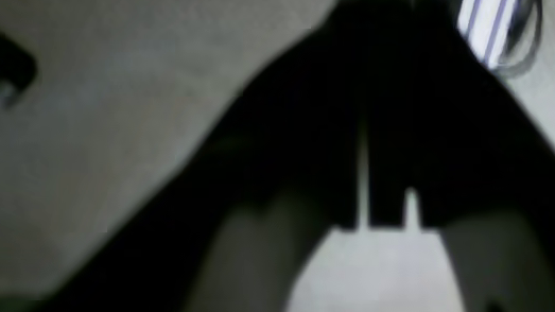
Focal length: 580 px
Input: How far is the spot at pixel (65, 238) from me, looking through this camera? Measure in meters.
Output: 1.022m
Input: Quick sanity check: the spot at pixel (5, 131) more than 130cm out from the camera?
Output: nope
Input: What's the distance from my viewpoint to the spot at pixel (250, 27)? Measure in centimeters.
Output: 72.1cm
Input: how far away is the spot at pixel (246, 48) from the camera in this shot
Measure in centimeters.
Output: 74.4cm
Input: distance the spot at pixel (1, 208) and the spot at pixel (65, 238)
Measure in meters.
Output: 0.102m
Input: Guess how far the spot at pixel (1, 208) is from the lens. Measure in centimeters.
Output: 98.2cm
